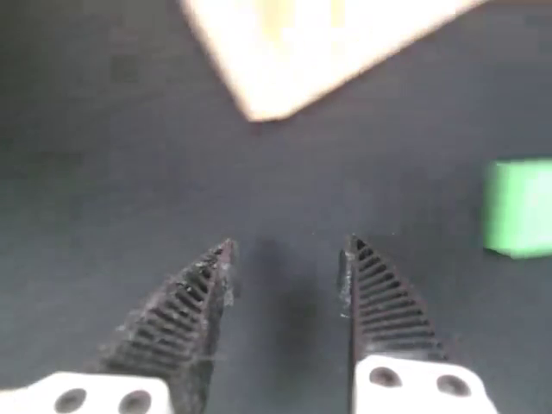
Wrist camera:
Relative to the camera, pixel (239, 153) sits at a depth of 0.141 m.
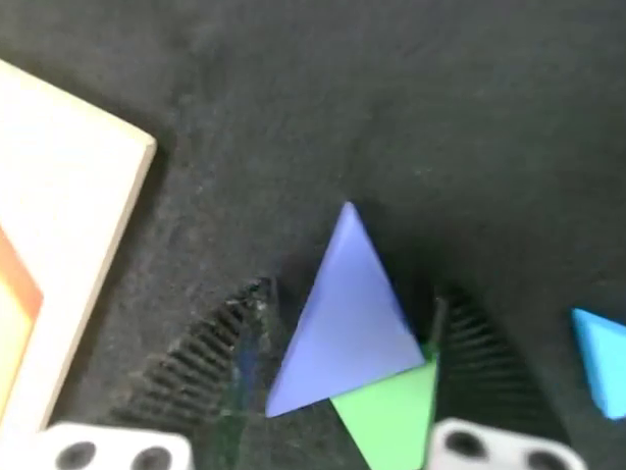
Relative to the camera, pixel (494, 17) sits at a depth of 0.096 m.
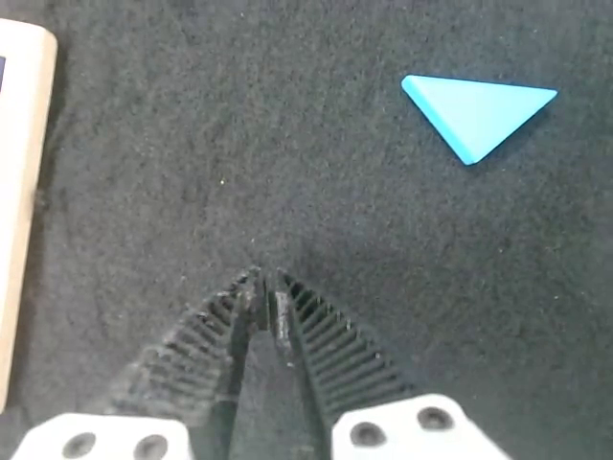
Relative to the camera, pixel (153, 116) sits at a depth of 0.140 m.
